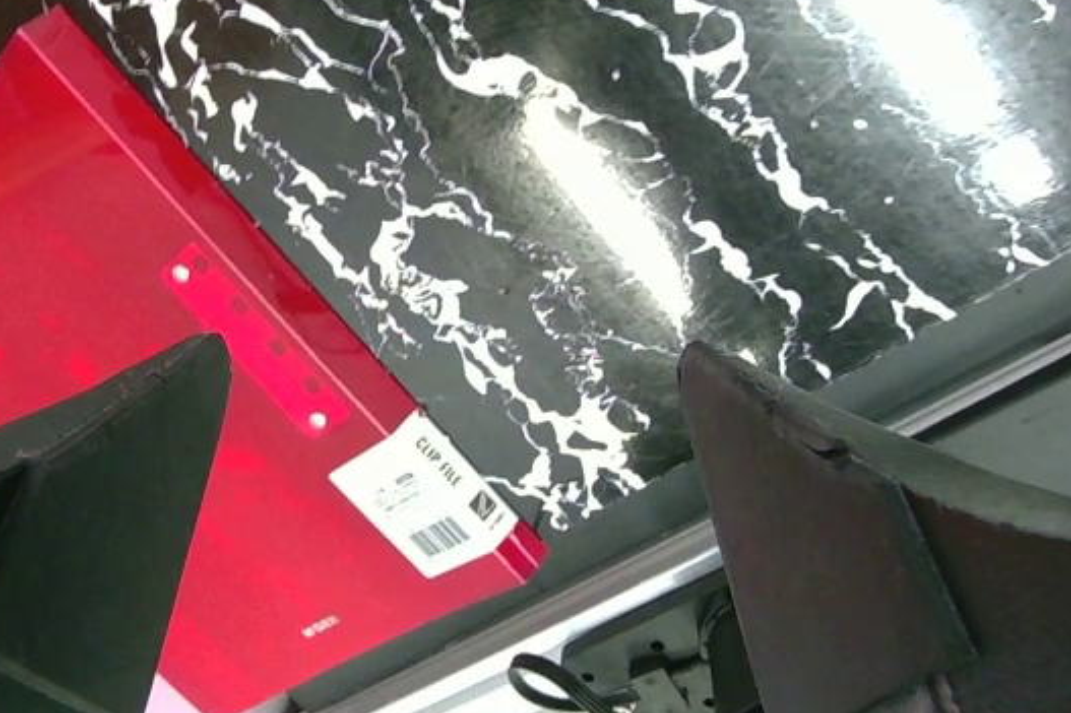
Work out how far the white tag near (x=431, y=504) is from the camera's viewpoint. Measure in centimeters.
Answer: About 35.1 centimeters.
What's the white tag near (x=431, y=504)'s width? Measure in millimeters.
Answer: 70 millimeters wide.
